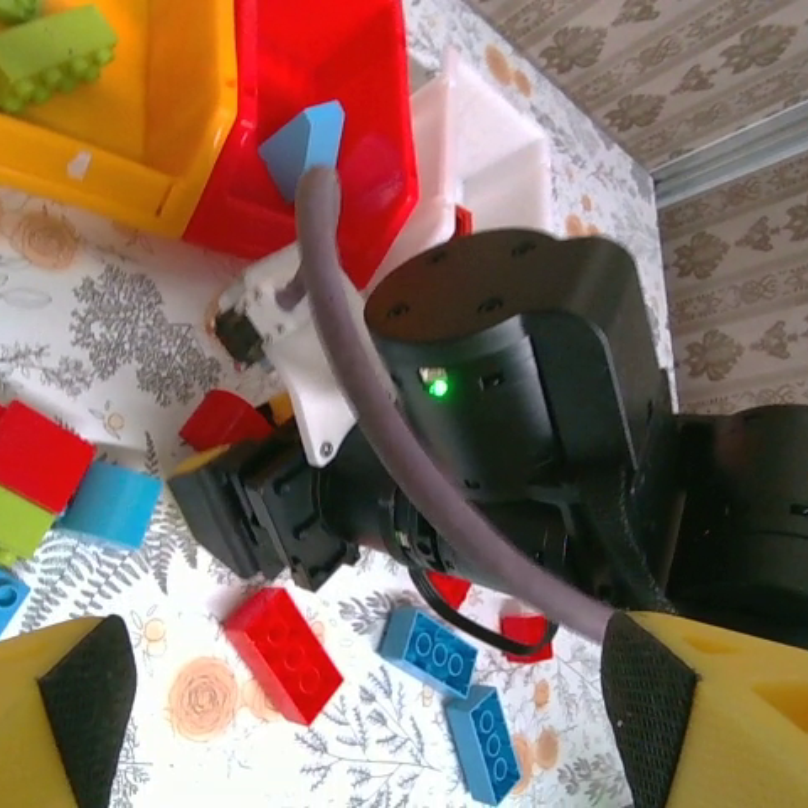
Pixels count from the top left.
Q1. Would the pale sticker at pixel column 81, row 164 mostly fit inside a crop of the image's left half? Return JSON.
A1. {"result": "yes"}

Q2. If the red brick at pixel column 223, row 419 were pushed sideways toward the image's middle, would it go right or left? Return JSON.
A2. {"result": "right"}

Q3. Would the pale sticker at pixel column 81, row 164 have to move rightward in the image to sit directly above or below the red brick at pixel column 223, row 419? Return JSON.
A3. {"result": "yes"}

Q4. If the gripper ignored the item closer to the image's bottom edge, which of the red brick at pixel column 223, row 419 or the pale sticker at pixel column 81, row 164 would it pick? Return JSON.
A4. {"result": "the pale sticker"}

